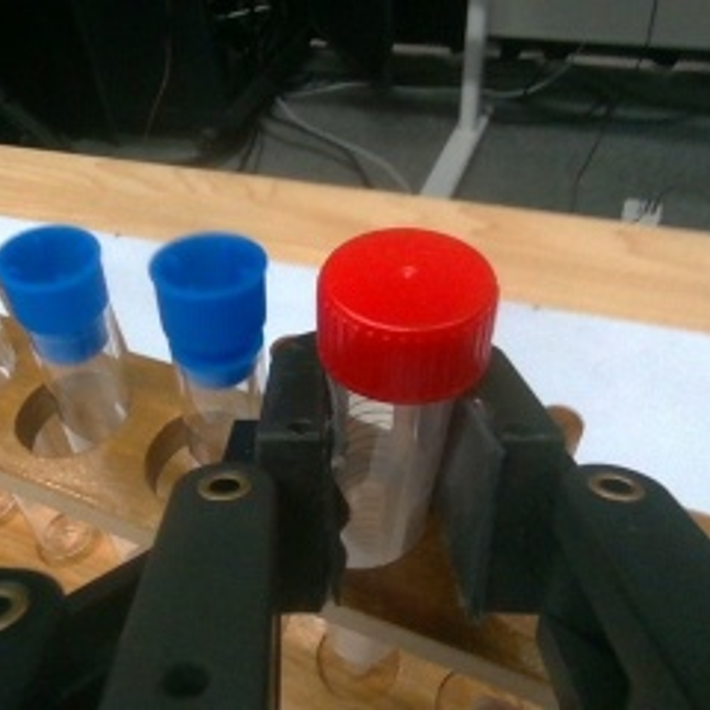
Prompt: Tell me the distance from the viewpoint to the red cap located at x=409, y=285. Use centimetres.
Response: 6.7 centimetres

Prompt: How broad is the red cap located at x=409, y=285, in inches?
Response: 0.7 inches

